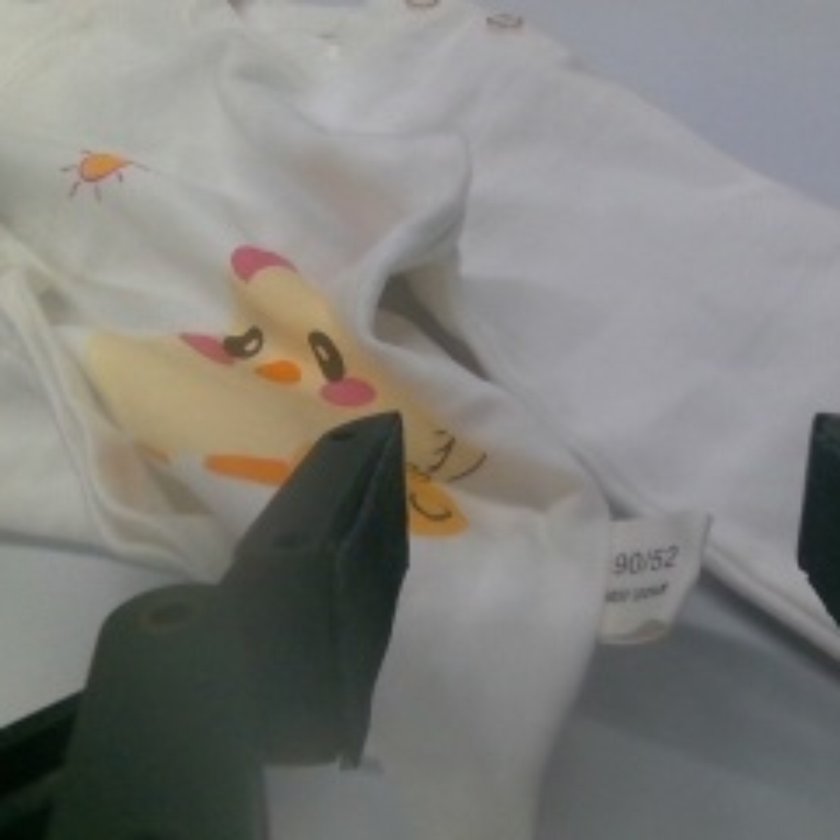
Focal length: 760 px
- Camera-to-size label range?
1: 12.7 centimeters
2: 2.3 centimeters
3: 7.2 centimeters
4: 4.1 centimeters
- 1
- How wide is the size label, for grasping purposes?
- 1.4 centimeters
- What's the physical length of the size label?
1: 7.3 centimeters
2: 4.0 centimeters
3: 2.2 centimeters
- 3
